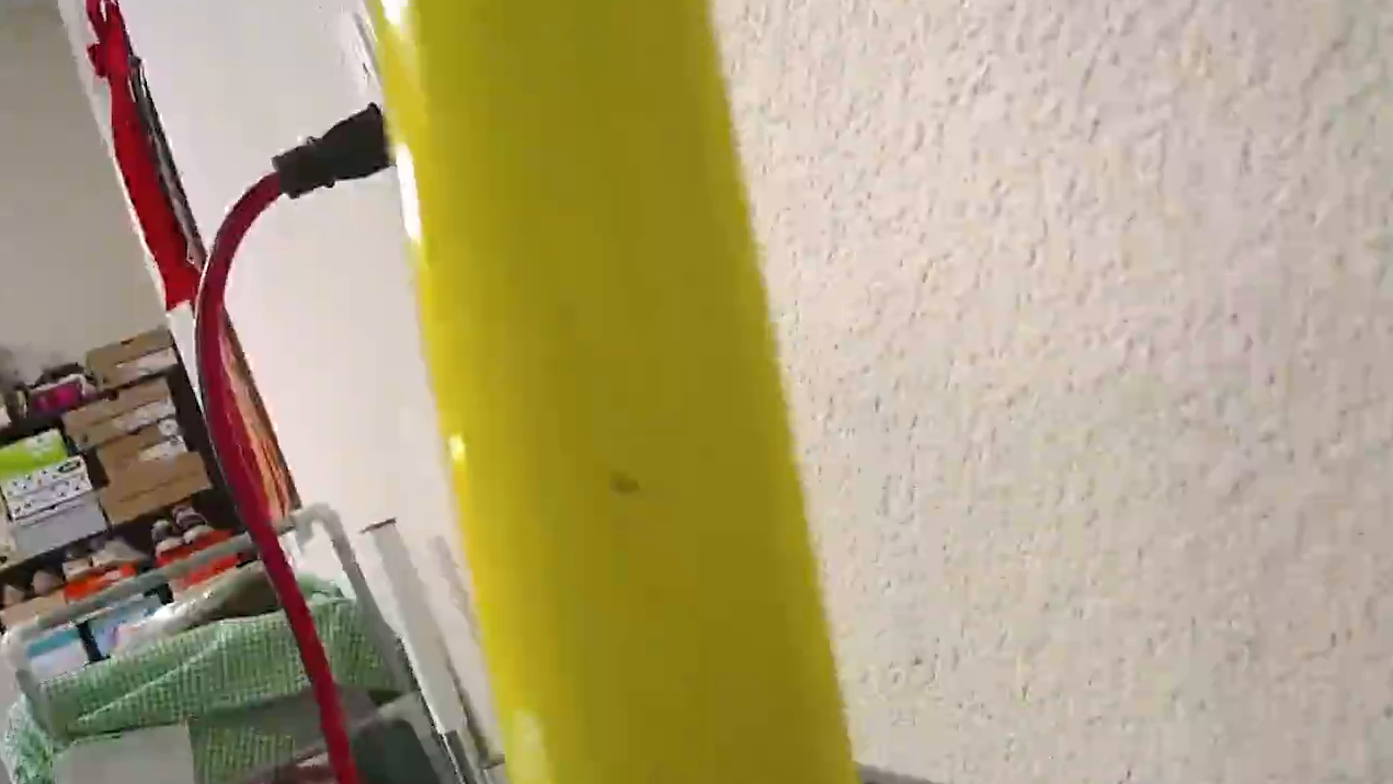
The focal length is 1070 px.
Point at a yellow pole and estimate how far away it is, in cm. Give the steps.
Pixel: (558, 106)
Opposite edges: (425, 331), (756, 267)
Size in the image = √((756 − 425)² + (331 − 267)²) = 337 px
True size ≈ 2.4 cm
Depth = focal length × true size ÷ size in the image = 1070 × 2.4 ÷ 337 = 7.6 cm
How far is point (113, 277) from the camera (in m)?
3.079
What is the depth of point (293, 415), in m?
1.210
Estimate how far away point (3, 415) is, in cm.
275.4
